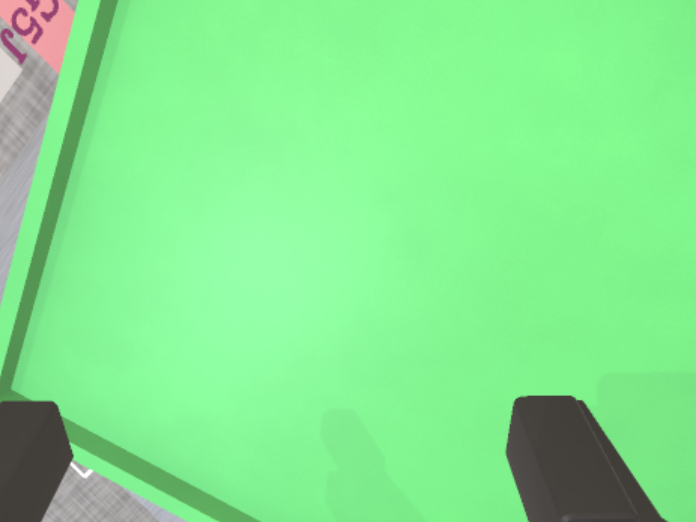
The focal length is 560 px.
The along-axis distance from the fingertips to the tray seen at (448, 193) works out to 3.9 inches.
I can touch the spot at pixel (584, 91) with my fingertips by moving 3.3 inches to the right, 1.5 inches up and 3.9 inches forward.
The sideways correction needed to align the end effector with the tray seen at (448, 193) is 1.9 inches to the right.
The distance separating the spot at pixel (584, 253) from the fingertips is 5.0 inches.
Right now, the spot at pixel (684, 331) is 5.9 inches from the gripper tips.
